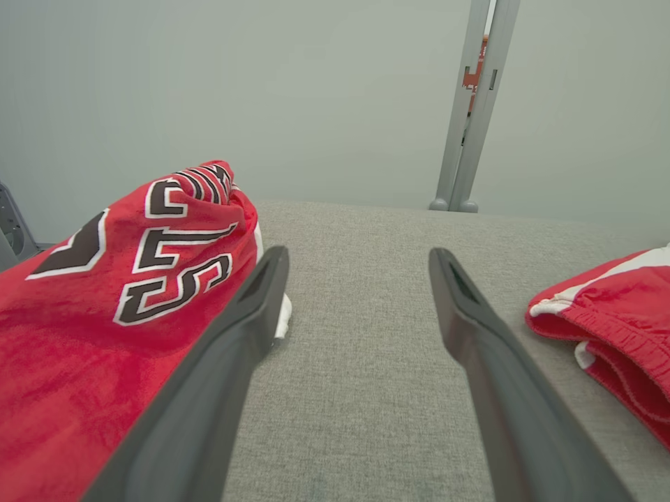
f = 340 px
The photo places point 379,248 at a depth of 32.3 centimeters.
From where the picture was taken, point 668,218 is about 70.8 centimeters away.
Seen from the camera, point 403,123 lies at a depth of 64.3 centimeters.
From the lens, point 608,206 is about 70.3 centimeters away.
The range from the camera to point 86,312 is 16.9 centimeters.
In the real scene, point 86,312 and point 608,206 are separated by 90.3 centimeters, point to point.
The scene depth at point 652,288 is 21.1 centimeters.
